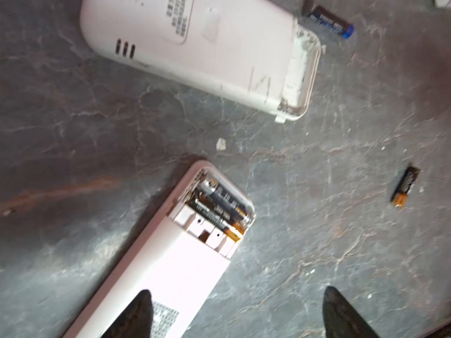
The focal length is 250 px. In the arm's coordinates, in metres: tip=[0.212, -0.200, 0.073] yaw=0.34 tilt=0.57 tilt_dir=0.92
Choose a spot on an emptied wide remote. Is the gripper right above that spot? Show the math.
Emptied wide remote: pixel (193, 30)
Where the gripper would land: (191, 245)
Offset right in the image ≈ 0.004 m
Offset up in the image ≈ 0.105 m
Image right, in the arm's axes = (cos(yaw), sin(yaw)) = (cos(0.34), sin(0.34)) = (0.943, 0.333)
Image up, in the arm's axes = (-sin(yaw), cos(yaw)) = (-0.333, 0.943)
Move = offset right * image right + offset up * image up = 0.004 * (0.943, 0.333) + 0.105 * (-0.333, 0.943) = (-0.031, 0.100) m
New position = tip + move = (0.212, -0.200) + (-0.031, 0.100) = (0.181, -0.100) m
Length of the move = sqrt((-0.031)^2 + 0.100^2) = 0.105 m
Lined up (within 0.02 m)? 0.105 >= 0.02, so no
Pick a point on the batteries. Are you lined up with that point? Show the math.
Batteries: pixel (216, 218)
Where the gripper would land: (191, 245)
Offset right in the image ≈ 0.017 m
Offset up in the image ≈ 0.010 m
Image right, in the arm's axes = (cos(yaw), sin(yaw)) = (cos(0.34), sin(0.34)) = (0.943, 0.333)
Image up, in the arm's axes = (-sin(yaw), cos(yaw)) = (-0.333, 0.943)
Move = offset right * image right + offset up * image up = 0.017 * (0.943, 0.333) + 0.010 * (-0.333, 0.943) = (0.013, 0.015) m
New position = tip + move = (0.212, -0.200) + (0.013, 0.015) = (0.225, -0.185) m
Length of the move = sqrt(0.013^2 + 0.015^2) = 0.01985 m
Lined up (within 0.02 m)? 0.01985 < 0.02, so yes
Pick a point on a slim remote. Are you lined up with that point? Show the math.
Slim remote: pixel (193, 270)
Where the gripper would land: (191, 245)
Offset right in the image ≈ 0.001 m
Offset up in the image ≈ -0.015 m
Image right, in the arm's axes = (cos(yaw), sin(yaw)) = (cos(0.34), sin(0.34)) = (0.943, 0.333)
Image up, in the arm's axes = (-sin(yaw), cos(yaw)) = (-0.333, 0.943)
Move = offset right * image right + offset up * image up = 0.001 * (0.943, 0.333) + (-0.015) * (-0.333, 0.943) = (0.006, -0.014) m
New position = tip + move = (0.212, -0.200) + (0.006, -0.014) = (0.218, -0.214) m
Length of the move = sqrt(0.006^2 + (-0.014)^2) = 0.015 m
Lined up (within 0.02 m)? 0.015 < 0.02, so yes
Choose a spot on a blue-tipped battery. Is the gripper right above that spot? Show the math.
Blue-tipped battery: pixel (329, 22)
Where the gripper would land: (191, 245)
Offset right in the image ≈ 0.104 m
Offset up in the image ≈ 0.126 m
Image right, in the arm's axes = (cos(yaw), sin(yaw)) = (cos(0.34), sin(0.34)) = (0.943, 0.333)
Image up, in the arm's axes = (-sin(yaw), cos(yaw)) = (-0.333, 0.943)
Move = offset right * image right + offset up * image up = 0.104 * (0.943, 0.333) + 0.126 * (-0.333, 0.943) = (0.056, 0.153) m
New position = tip + move = (0.212, -0.200) + (0.056, 0.153) = (0.268, -0.047) m
Length of the move = sqrt(0.056^2 + 0.153^2) = 0.163 m
Lined up (within 0.02 m)? 0.163 >= 0.02, so no
